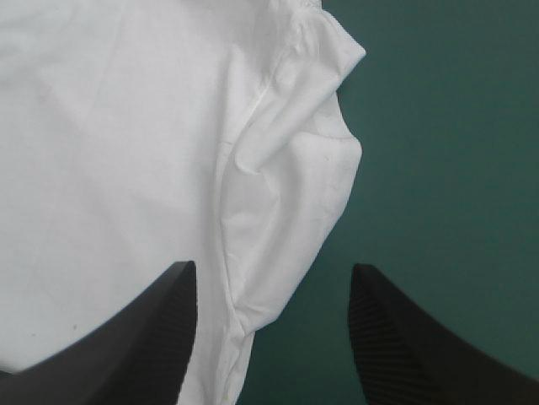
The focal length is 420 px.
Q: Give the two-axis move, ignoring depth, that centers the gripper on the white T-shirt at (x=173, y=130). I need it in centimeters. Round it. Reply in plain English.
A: I'd say 7 cm to the left and 0 cm up.
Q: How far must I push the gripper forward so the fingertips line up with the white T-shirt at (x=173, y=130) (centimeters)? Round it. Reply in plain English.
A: That'd be 19 cm.
